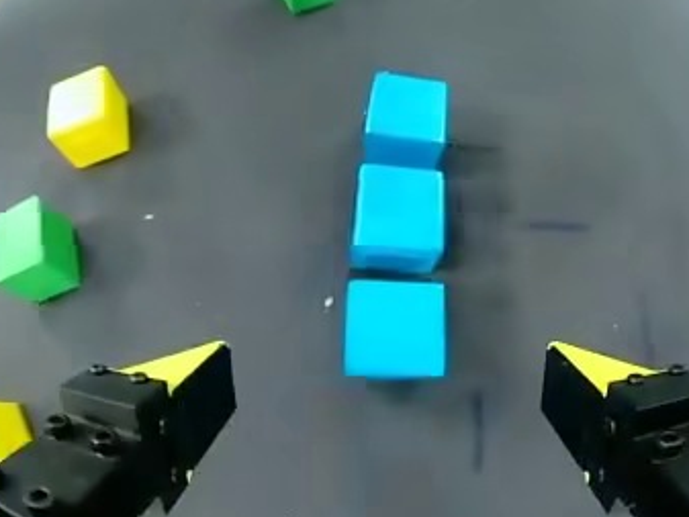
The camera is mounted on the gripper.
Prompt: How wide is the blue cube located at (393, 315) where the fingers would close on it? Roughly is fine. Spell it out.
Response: Three centimetres

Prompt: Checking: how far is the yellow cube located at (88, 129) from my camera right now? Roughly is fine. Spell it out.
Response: Fifteen centimetres

